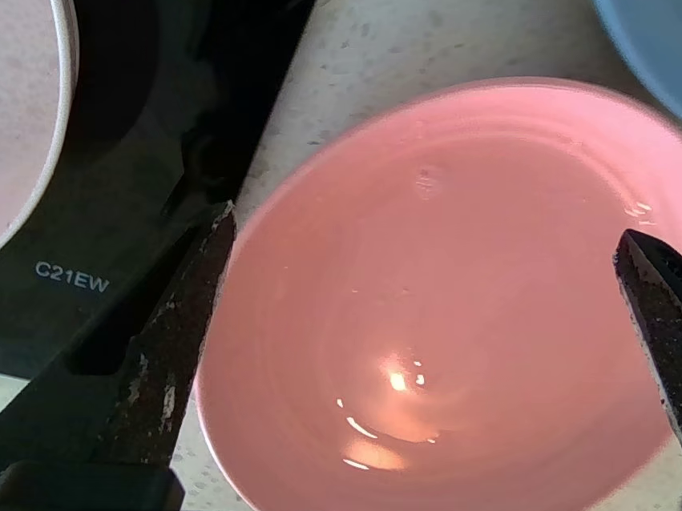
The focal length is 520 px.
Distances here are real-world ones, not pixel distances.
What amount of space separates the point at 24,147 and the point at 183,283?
9.1 centimetres

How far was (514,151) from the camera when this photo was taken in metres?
0.18

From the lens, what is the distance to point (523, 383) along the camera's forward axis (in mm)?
230

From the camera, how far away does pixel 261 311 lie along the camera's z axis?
19.1 cm

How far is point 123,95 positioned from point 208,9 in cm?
3.6

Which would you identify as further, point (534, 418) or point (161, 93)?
point (534, 418)

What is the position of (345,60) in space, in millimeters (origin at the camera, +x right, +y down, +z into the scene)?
(2, -62, 164)

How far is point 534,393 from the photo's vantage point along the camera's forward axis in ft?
0.77

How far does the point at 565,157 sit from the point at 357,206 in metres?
0.08

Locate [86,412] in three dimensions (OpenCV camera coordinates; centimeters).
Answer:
(-3.2, 2.0, 6.8)

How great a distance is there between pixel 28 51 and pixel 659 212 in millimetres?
216

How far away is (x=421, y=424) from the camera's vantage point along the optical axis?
230 millimetres

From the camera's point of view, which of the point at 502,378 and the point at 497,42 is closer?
the point at 497,42

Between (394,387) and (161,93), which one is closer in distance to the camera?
(161,93)

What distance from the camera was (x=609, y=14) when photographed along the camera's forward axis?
14.5cm

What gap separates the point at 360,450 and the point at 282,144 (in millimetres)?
135

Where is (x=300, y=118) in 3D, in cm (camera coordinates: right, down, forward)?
(-1.3, -4.4, 17.0)

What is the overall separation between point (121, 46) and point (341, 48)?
0.208 ft

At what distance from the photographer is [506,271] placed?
0.21m

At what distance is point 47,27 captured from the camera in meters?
0.14

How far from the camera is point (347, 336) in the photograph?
8.14 inches
